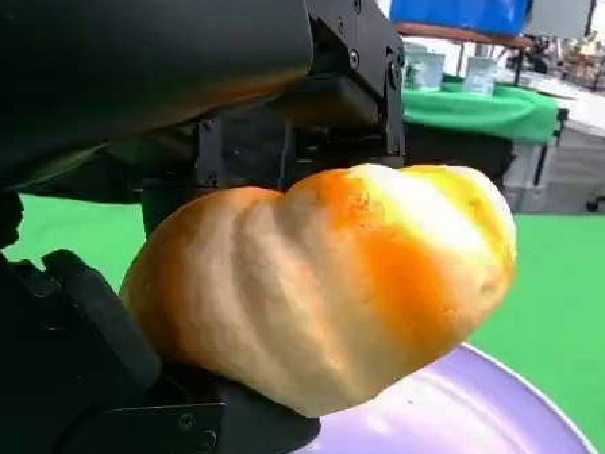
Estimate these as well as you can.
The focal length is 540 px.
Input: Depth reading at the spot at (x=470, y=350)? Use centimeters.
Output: approximately 24.0 centimeters
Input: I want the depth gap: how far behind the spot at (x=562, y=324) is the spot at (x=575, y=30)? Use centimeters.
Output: approximately 71.7 centimeters
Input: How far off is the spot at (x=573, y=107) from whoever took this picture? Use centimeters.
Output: approximately 99.0 centimeters
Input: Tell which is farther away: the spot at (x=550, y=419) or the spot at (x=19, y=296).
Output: the spot at (x=550, y=419)
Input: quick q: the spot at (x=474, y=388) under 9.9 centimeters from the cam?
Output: nope
